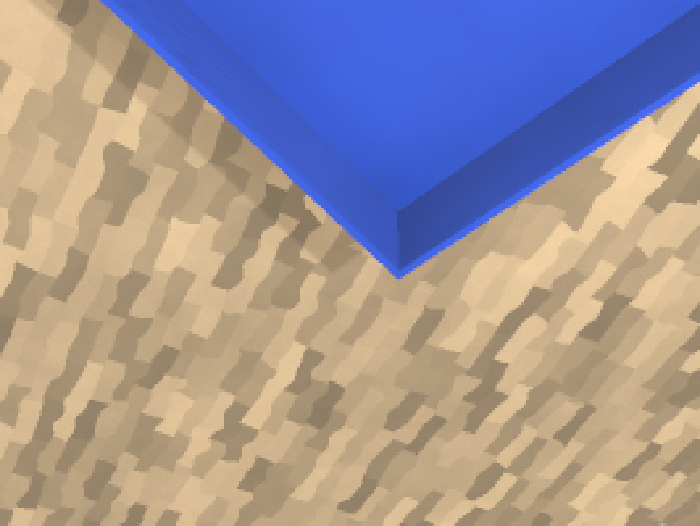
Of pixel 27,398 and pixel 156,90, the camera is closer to pixel 156,90.
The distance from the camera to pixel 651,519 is 55.2 cm.
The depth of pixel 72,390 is 50.0 cm.
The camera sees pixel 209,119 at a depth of 41.4 cm.
